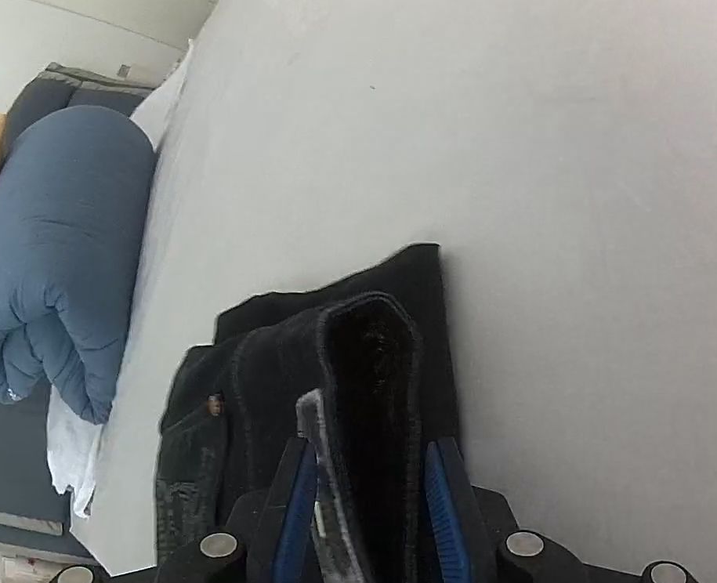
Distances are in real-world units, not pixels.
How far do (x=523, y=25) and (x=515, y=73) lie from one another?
0.033m

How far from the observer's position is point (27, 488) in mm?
1525

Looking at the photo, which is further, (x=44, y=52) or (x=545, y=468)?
(x=44, y=52)

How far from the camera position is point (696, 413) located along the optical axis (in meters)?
0.115

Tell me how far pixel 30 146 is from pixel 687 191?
1.389 meters

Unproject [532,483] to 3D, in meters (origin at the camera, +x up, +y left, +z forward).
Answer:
(-0.067, -0.061, 0.154)

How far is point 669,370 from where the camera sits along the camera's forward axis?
12.6 centimetres

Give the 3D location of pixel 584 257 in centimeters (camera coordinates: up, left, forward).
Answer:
(1.4, -8.1, 16.2)

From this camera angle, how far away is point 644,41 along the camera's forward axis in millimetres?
154

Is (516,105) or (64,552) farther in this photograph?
(64,552)

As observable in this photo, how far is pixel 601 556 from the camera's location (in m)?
0.124

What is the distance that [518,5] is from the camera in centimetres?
22.2

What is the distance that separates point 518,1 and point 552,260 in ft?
0.510

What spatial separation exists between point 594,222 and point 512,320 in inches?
1.96

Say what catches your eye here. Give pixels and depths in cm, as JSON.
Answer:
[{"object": "rolled blue duvet", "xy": [54, 263], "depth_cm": 85.1}]

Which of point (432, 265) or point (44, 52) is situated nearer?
point (432, 265)

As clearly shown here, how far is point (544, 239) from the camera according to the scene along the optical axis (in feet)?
0.587

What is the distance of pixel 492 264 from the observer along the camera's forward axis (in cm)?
19.8
